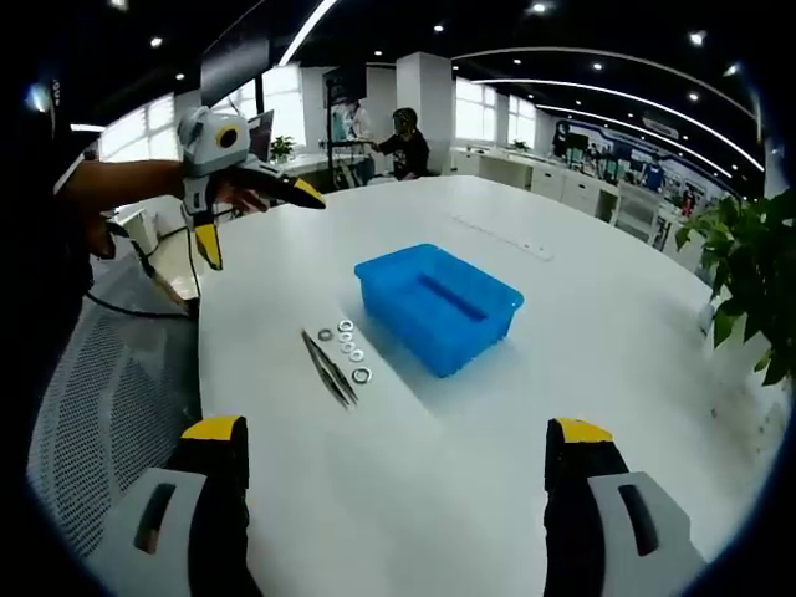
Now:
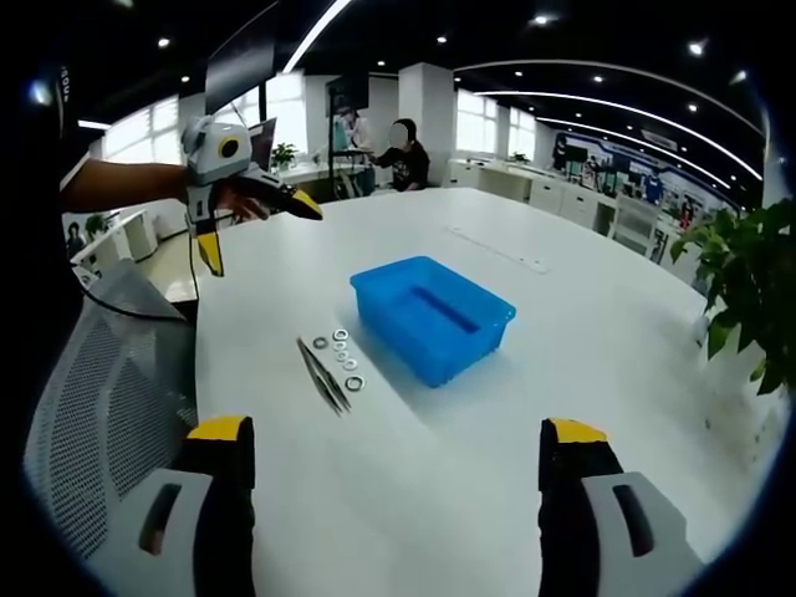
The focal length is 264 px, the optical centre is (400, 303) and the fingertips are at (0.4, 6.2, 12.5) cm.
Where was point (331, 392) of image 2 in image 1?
[338, 385]
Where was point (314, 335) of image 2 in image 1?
[318, 327]
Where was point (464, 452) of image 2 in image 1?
[473, 443]
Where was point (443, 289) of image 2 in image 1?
[449, 277]
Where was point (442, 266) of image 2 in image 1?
[447, 254]
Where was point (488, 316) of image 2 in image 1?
[495, 304]
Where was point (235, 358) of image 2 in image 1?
[239, 353]
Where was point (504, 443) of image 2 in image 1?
[512, 434]
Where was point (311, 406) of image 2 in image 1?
[317, 399]
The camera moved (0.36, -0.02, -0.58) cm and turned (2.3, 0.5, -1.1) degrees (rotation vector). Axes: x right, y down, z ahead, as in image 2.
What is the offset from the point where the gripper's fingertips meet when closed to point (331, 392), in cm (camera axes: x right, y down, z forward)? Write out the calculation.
Same point in image 1: (338, 385)
Lens distortion: small
Without the rotation = (338, 385) rotated by (-2.3, -0.5, 1.1) degrees = (333, 396)
Parallax in y = 396 − 392 = 4 px, too small to triangulate
Depth by eye ≈ 24.1 cm
Right of the camera ≈ -6.7 cm
Down from the camera ≈ 8.7 cm
Offset = (right, down, depth) − fingertips = (-6.7, 8.7, 24.1) − (0.4, 6.2, 12.5) = (-7.1, 2.5, 11.6) cm
Would closing now pinch that exact spot? no
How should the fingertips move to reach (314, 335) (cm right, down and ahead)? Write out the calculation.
Same point in image 1: (318, 327)
Lens distortion: small
Without the rotation = (318, 327) rotated by (-2.3, -0.5, 1.1) degrees = (315, 336)
Parallax in x = 315 − 314 = 1 px, too small to triangulate
Depth by eye ≈ 30.9 cm
Right of the camera ≈ -10.6 cm
Down from the camera ≈ 3.8 cm
Offset = (right, down, depth) − fingertips = (-10.6, 3.8, 30.9) − (0.4, 6.2, 12.5) = (-11.0, -2.4, 18.4) cm
Would closing now pinch that exact spot? no
